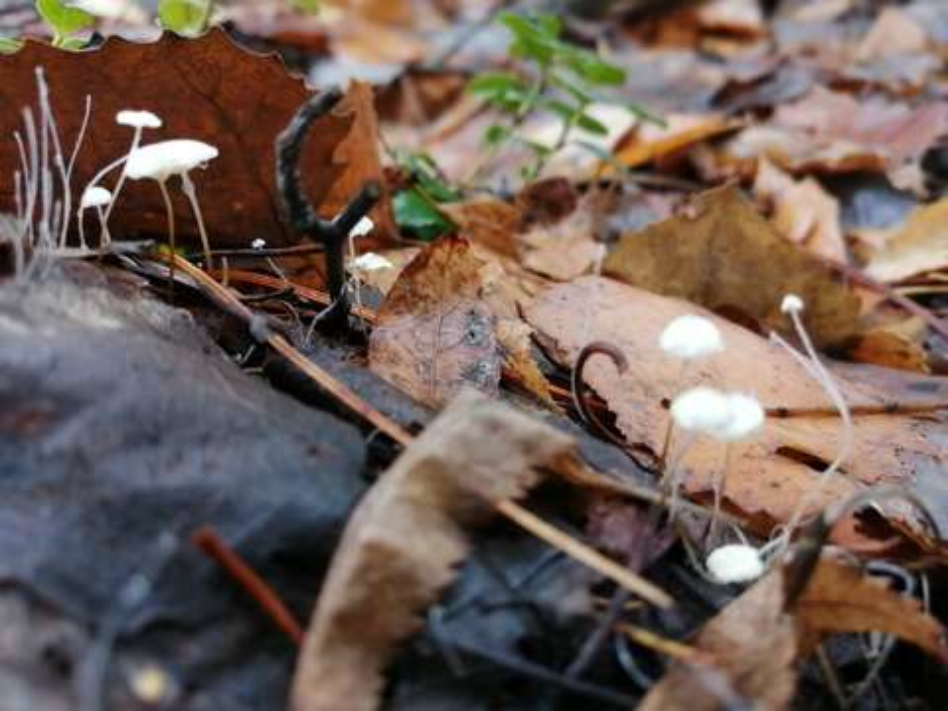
- farther target (the dark curled twig @ (309,214), the large fallen leaf @ (735,267)): large fallen leaf
- camera-to-twig @ (407,437) distance (inches): 5.3
- the small white mushroom cap @ (168,158) distance from lens (inches): 5.6
- proximity winner the white mushroom @ (137,137) vs the point at (473,486): point at (473,486)
- lens-to-point at (516,384) distance (inches): 6.3
- the point at (917,445) compared to the point at (147,482), nearer: point at (147,482)
- 3D dist the dark curled twig @ (309,214) to the large fallen leaf @ (735,267) (inches): 3.3
